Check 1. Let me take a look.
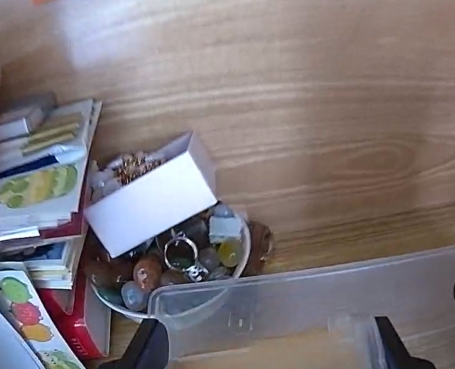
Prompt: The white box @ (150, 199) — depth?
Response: 20.2 centimetres.

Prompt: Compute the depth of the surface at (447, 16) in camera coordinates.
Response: 22.8 centimetres.

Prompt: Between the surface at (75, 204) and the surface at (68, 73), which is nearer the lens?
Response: The surface at (75, 204).

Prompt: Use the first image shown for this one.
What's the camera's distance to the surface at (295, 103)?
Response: 26.0 centimetres.

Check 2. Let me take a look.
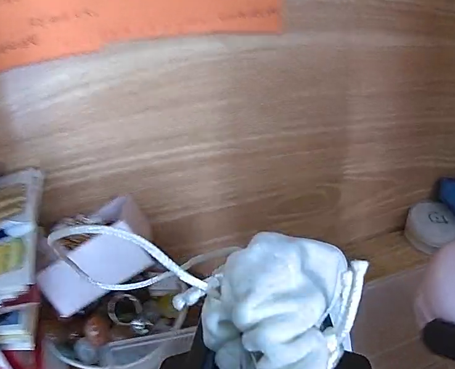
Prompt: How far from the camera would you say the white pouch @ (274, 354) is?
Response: 8.3 centimetres.

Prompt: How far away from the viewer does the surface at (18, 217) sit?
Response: 19.2 centimetres.

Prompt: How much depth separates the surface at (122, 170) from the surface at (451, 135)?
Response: 7.7 centimetres.

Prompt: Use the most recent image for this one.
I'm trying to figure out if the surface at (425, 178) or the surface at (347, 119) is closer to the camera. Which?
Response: The surface at (347, 119).

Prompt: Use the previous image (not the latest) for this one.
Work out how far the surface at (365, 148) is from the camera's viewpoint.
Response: 28.7 centimetres.

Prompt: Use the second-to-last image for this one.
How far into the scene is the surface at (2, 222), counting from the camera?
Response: 15.0 centimetres.

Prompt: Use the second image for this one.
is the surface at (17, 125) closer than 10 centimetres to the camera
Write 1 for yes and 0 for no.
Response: 0

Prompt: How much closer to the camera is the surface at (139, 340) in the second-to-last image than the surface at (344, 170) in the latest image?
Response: 22.7 centimetres.

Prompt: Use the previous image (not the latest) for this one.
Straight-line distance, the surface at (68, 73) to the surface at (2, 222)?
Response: 11.6 centimetres.

